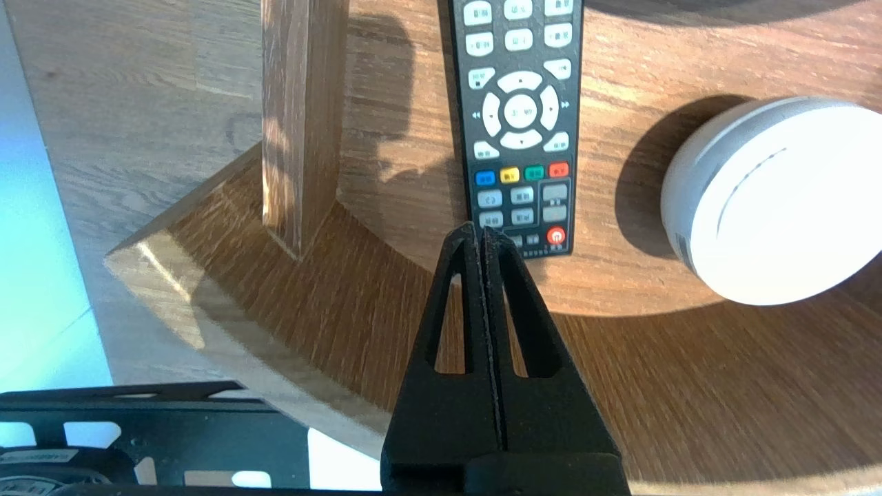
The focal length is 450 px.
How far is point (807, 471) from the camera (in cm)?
16.1
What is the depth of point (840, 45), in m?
0.185
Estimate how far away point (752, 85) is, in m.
0.192
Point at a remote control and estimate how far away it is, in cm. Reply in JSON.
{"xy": [515, 35], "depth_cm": 16.3}
